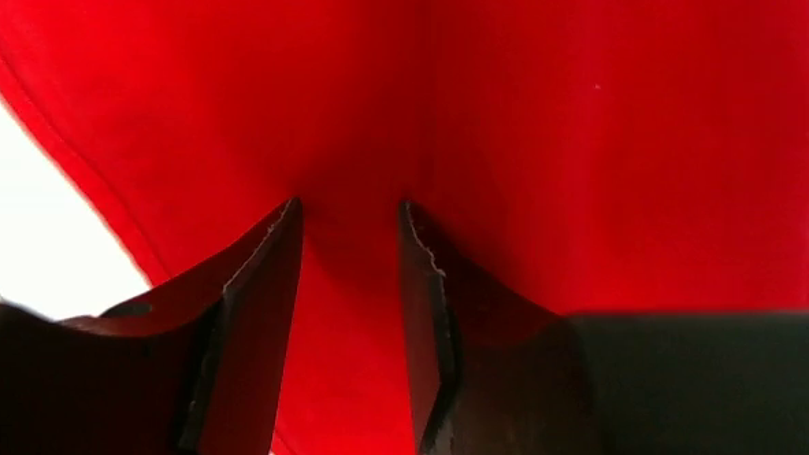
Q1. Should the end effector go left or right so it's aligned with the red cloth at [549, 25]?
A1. Right for the red cloth at [549, 25].

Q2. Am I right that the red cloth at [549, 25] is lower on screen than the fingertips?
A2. No.

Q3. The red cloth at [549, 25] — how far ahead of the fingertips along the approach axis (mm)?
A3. 11 mm in the pointing direction.

